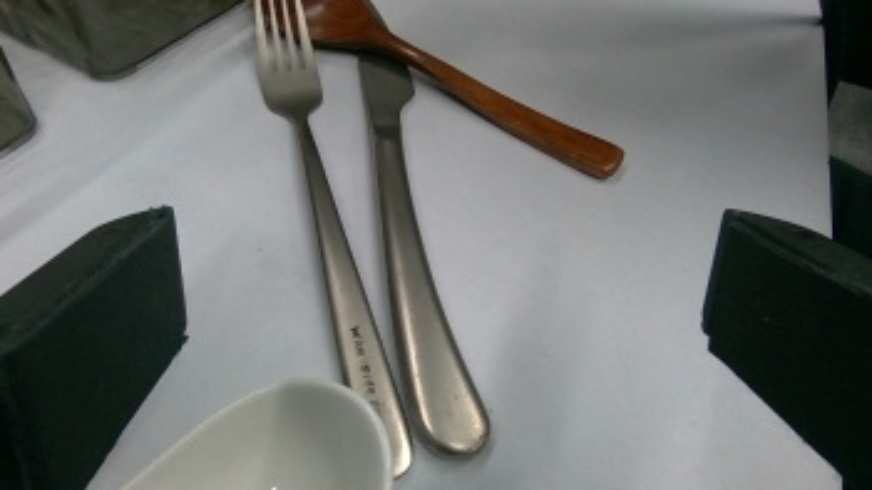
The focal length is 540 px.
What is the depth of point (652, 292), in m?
0.170
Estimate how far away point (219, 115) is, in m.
0.207
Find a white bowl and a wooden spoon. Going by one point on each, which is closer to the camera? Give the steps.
White bowl: pixel (279, 441), depth ~ 12.0 cm
Wooden spoon: pixel (453, 80), depth ~ 22.2 cm
Depths: 12.0 < 22.2
Closer: white bowl
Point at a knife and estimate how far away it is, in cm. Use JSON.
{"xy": [403, 267], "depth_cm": 16.3}
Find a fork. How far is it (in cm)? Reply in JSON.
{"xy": [321, 217], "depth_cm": 17.3}
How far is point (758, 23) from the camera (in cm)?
29.5
